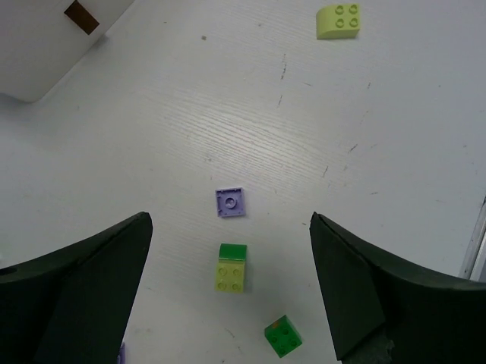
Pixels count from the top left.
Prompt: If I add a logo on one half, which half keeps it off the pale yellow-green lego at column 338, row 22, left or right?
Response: left

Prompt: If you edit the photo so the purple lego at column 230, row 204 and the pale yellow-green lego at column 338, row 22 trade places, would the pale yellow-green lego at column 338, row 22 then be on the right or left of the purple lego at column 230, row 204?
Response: left

